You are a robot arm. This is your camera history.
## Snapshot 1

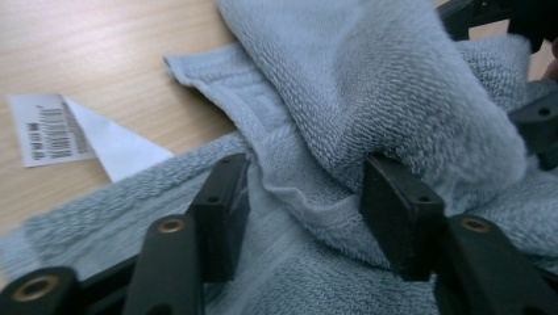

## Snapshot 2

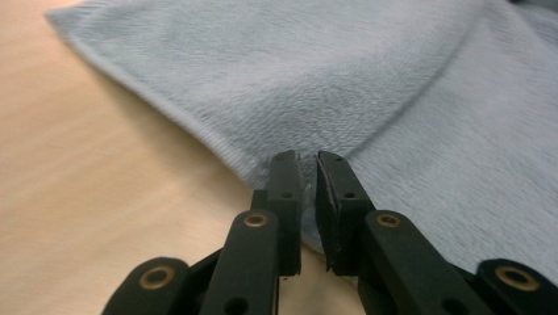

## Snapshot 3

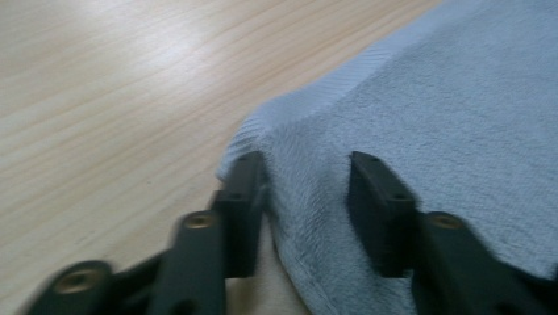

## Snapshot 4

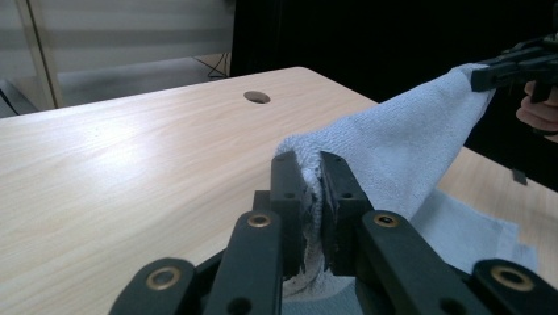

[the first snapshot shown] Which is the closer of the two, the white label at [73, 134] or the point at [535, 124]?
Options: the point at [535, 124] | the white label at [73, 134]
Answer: the point at [535, 124]
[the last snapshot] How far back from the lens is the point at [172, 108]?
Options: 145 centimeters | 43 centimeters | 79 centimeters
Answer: 43 centimeters
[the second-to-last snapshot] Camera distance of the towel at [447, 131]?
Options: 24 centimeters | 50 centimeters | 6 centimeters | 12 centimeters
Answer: 12 centimeters
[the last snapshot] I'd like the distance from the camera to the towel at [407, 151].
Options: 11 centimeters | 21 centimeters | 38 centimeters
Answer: 21 centimeters
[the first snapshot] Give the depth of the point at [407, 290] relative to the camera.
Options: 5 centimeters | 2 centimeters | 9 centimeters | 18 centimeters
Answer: 9 centimeters
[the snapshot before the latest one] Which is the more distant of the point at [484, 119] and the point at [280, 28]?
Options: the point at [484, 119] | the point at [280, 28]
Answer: the point at [280, 28]
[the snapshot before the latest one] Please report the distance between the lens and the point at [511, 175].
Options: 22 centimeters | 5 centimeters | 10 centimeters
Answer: 10 centimeters
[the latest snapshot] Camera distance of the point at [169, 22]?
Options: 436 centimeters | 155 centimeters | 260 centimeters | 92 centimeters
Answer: 155 centimeters
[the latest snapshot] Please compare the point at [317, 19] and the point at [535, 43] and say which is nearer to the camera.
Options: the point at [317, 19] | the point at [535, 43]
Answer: the point at [535, 43]
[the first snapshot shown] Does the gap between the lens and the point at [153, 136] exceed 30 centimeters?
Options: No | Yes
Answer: No
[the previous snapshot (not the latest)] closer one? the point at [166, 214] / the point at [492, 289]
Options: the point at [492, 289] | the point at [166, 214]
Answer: the point at [492, 289]
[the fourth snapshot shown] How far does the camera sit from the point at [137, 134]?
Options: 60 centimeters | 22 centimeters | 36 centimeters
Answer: 36 centimeters
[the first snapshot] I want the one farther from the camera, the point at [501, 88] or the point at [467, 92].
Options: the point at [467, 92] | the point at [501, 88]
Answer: the point at [501, 88]
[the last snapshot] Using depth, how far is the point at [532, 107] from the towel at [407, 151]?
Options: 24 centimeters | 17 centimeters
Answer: 24 centimeters
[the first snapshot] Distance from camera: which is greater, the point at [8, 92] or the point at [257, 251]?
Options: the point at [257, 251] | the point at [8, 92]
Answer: the point at [8, 92]
